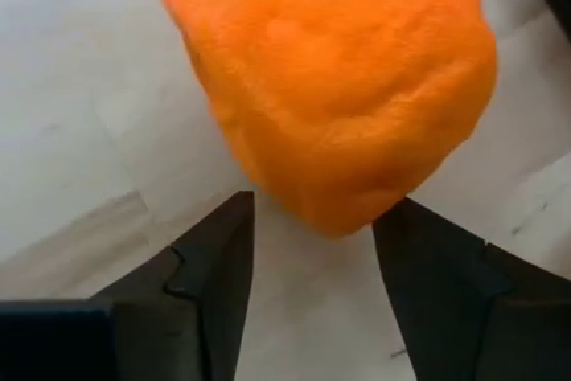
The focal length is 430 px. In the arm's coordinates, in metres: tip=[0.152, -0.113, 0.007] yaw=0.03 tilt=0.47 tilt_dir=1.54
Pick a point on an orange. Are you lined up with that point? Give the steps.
Orange: pixel (324, 50)
Spot straight below the gripper: (323, 213)
Error right in the picture ≈ -0.005 m
Error up in the picture ≈ 0.028 m
Picture right, in the arm's axes = (cos(yaw), sin(yaw)) = (cos(0.03), sin(0.03)) = (1.000, 0.030)
Picture up, in the arm's axes = (-sin(yaw), cos(yaw)) = (-0.030, 1.000)
Move = error right * picture right + error up * picture up = -0.005 * (1.000, 0.030) + 0.028 * (-0.030, 1.000) = (-0.006, 0.028) m
New position = tip + move = (0.152, -0.113) + (-0.006, 0.028) = (0.146, -0.085) m
Distance to move = sqrt((-0.006)^2 + 0.028^2) = 0.029 m
Lined up (within 0.02 m)? 0.029 >= 0.02, so no
